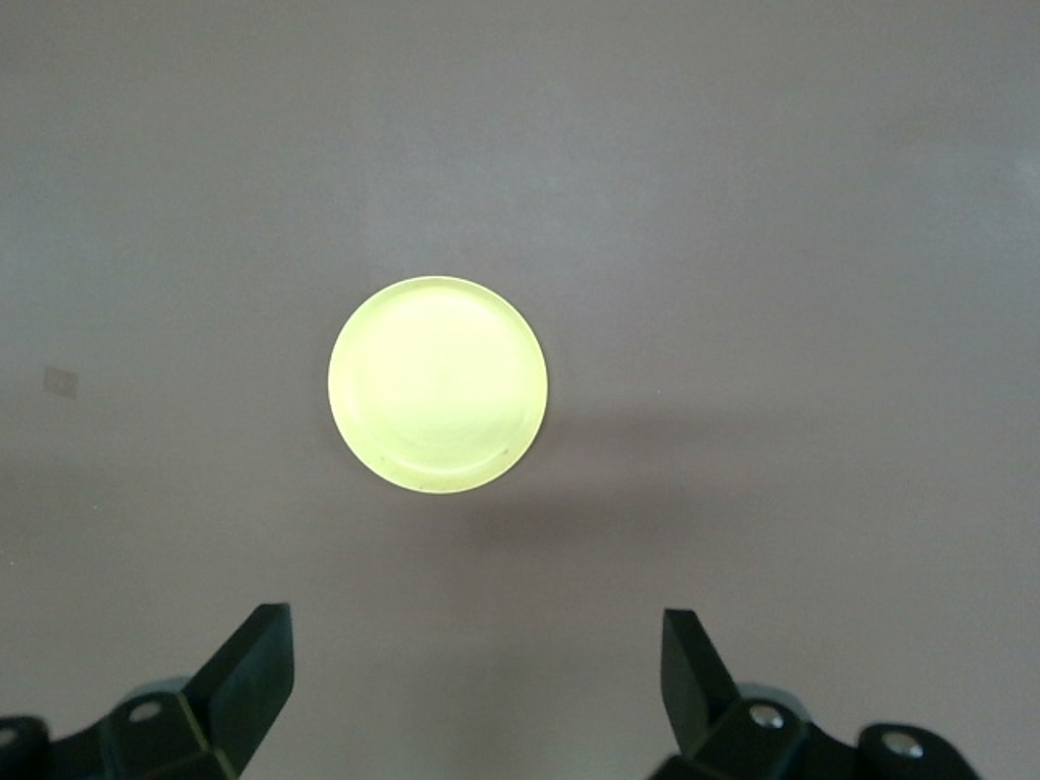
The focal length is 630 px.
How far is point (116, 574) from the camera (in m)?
0.57
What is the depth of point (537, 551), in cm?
56.8
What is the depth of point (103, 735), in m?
0.10
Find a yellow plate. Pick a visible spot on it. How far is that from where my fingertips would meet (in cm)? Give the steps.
Where the fingertips would meet: at (482, 621), depth ≈ 16.4 cm
Yellow plate: at (439, 381), depth ≈ 54.3 cm
Forward = object depth - fingertip depth = 54.3 - 16.4 = 37.9 cm
Right of the fingertips ≈ -6.2 cm
Down from the fingertips ≈ -7.0 cm
Total distance = √(forward² + right² + down²) = √(37.9² + (-6.2)² + (-7.0)²) = 39.0 cm
